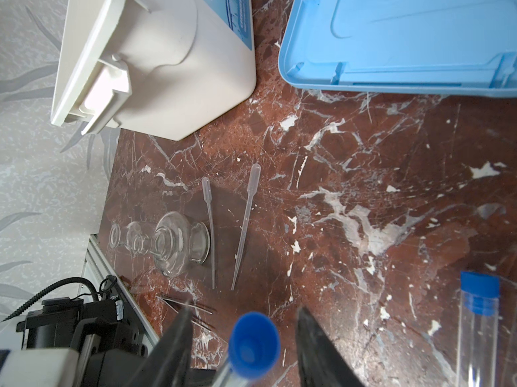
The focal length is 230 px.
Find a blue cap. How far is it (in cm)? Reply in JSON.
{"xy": [479, 284], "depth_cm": 12.9}
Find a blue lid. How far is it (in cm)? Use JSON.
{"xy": [472, 40], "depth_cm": 15.0}
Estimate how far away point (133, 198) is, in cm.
50.6
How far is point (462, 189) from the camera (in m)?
0.148
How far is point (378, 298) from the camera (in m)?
0.171
